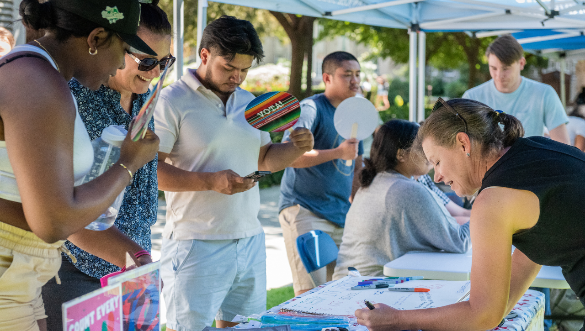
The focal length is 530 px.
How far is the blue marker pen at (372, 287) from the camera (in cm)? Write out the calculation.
Edges: (350, 288), (394, 285)
Actual span across the view ≈ 16.7 cm
Apparent span = sqrt((394 - 350)^2 + (288 - 285)^2) = 44 px
Distance from the camera = focal length * actual span / apparent span = 530 * 16.7 / 44 = 201.2 cm
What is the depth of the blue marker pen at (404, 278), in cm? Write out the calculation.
Edges: (384, 279), (423, 278)
Actual span across the view ≈ 15.7 cm
Apparent span = sqrt((423 - 384)^2 + (279 - 278)^2) = 39 px
Distance from the camera = focal length * actual span / apparent span = 530 * 15.7 / 39 = 213.4 cm
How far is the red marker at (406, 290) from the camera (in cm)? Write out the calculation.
Edges: (388, 289), (429, 290)
Actual span across the view ≈ 15.4 cm
Apparent span = sqrt((429 - 388)^2 + (290 - 289)^2) = 41 px
Distance from the camera = focal length * actual span / apparent span = 530 * 15.4 / 41 = 199.1 cm
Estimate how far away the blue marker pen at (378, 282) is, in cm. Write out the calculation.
Edges: (357, 282), (404, 280)
Actual span across the view ≈ 18.0 cm
Apparent span = sqrt((404 - 357)^2 + (282 - 280)^2) = 47 px
Distance from the camera = focal length * actual span / apparent span = 530 * 18.0 / 47 = 203.0 cm
